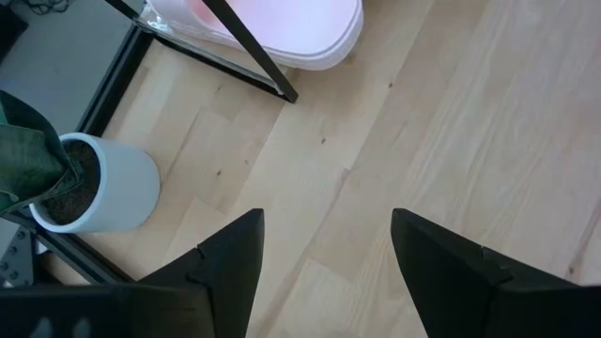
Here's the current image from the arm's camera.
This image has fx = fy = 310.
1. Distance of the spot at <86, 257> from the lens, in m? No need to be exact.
Approx. 0.34 metres.
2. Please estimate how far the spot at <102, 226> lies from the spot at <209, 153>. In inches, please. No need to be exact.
Approx. 5 inches.
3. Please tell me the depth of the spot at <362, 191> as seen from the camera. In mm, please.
Approx. 289 millimetres.
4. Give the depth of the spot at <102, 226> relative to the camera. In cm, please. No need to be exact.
Approx. 30 centimetres.
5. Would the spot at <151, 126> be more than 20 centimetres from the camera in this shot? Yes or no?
Yes.
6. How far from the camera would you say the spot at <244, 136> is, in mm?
Approx. 332 millimetres.
